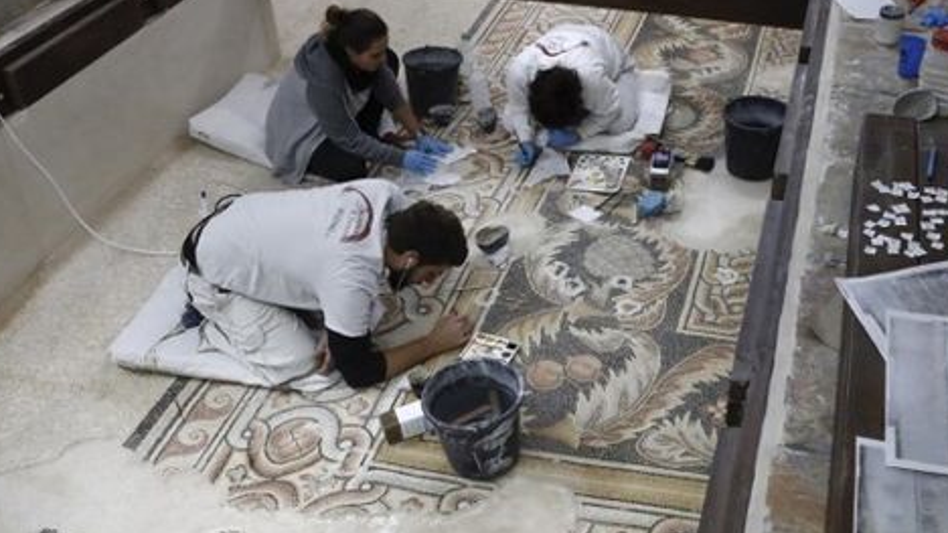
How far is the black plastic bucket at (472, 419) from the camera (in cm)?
226.4
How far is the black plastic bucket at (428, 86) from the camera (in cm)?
364.3
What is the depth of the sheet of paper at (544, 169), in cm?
331.6
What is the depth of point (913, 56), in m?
2.39
